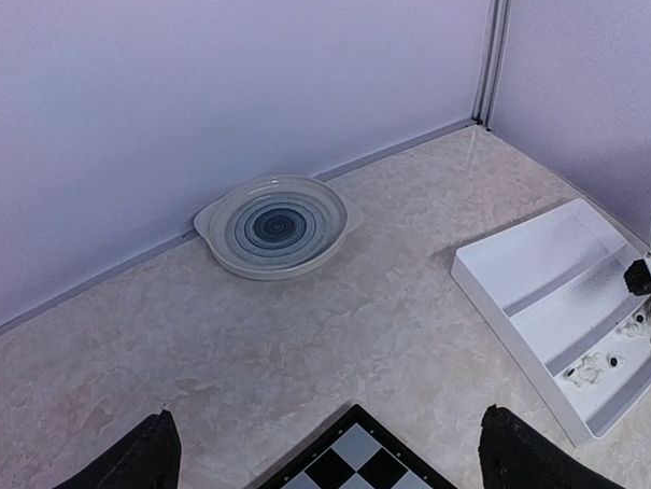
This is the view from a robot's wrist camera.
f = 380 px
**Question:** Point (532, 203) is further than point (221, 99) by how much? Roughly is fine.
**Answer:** by 9 cm

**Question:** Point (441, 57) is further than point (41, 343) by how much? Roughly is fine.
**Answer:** by 22 cm

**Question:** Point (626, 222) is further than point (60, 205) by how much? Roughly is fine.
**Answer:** by 15 cm

